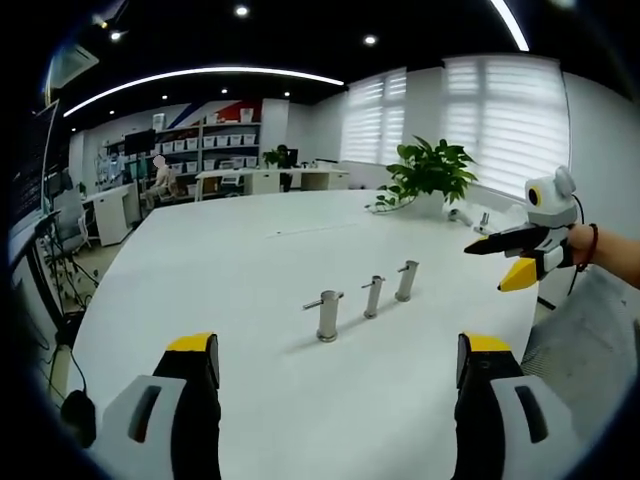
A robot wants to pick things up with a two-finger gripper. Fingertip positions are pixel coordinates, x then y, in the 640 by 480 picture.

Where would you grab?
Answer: [[358, 288], [384, 308]]

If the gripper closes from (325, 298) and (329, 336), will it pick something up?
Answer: Yes

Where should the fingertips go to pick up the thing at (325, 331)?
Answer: [[285, 316], [360, 312]]

